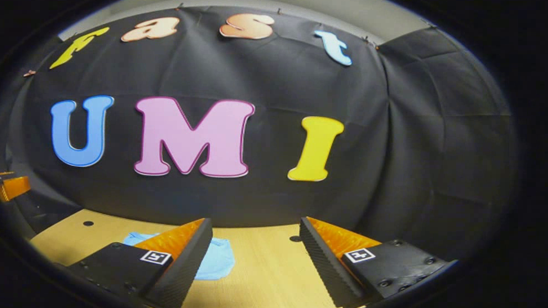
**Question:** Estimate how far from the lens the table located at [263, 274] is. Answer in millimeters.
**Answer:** Approximately 357 mm.

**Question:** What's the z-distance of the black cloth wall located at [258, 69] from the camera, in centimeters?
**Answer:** Depth: 43.9 cm.

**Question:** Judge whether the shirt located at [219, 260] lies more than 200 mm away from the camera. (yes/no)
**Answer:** yes

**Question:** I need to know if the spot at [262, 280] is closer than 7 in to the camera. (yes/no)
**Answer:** no

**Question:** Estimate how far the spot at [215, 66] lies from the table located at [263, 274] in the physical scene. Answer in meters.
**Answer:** Looks like 0.698 m.

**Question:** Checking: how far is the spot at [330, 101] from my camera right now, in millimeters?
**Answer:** I'd say 546 mm.

